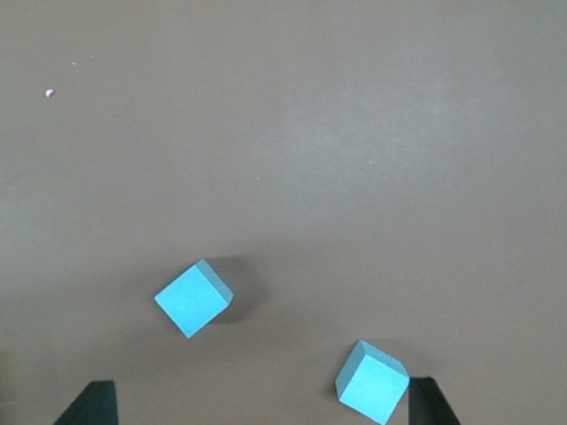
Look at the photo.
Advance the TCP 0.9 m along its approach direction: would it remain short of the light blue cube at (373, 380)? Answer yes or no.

No.

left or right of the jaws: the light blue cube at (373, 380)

The light blue cube at (373, 380) lies to the gripper's right.

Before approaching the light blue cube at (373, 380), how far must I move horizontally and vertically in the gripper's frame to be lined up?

The in-plane displacement from the gripper axis to the light blue cube at (373, 380) amounts to 0.098 m right and 0.180 m down.

